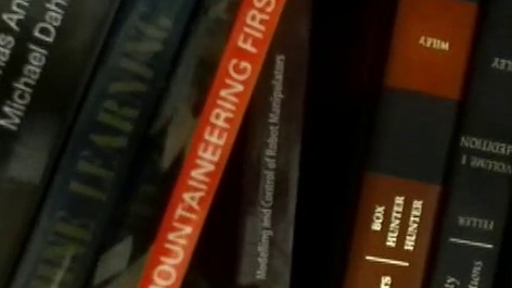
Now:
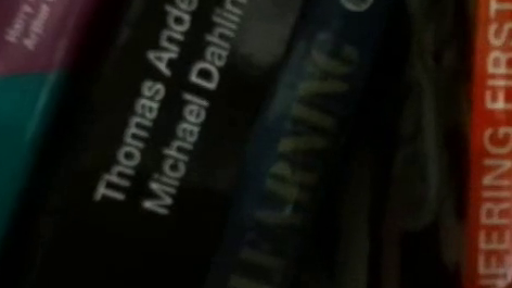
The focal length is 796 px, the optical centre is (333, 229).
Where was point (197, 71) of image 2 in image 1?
[39, 28]
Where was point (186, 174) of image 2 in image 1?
[30, 102]
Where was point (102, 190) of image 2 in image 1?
out of view
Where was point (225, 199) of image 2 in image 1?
[62, 123]
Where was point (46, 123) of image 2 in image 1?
out of view
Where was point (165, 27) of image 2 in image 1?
out of view
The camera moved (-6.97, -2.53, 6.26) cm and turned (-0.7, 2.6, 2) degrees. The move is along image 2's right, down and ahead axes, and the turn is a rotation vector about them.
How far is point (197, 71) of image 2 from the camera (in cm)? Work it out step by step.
Match in image 1: (39, 28)
Lens distortion: small
Corrected for the turn = (39, 28) rotated by (0.7, -2.6, -2) degrees = (-11, 25)
Parallax in x = -11 - 197 = -208 px
Pixels from centre = -11 - 333 = -344 px
Depth = (focal length * move right - pixels from centre * move ahead) / parallax = (796 * (-6.97) - (-344) * 6.26) / (-208) = (-5548.12 - (-2153.44)) / (-208) = -3394.68 / (-208) = 16.3 cm
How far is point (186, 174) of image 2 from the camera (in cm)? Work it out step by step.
Match in image 1: (30, 102)
Lens distortion: small
Corrected for the turn = (30, 102) rotated by (0.7, -2.6, -2) degrees = (-17, 101)
Parallax in x = -17 - 186 = -203 px
Pixels from centre = -17 - 333 = -350 px
Depth = (focal length * move right - pixels from centre * move ahead) / parallax = (796 * (-6.97) - (-350) * 6.26) / (-203) = (-5548.12 - (-2191)) / (-203) = -3357.12 / (-203) = 16.5 cm
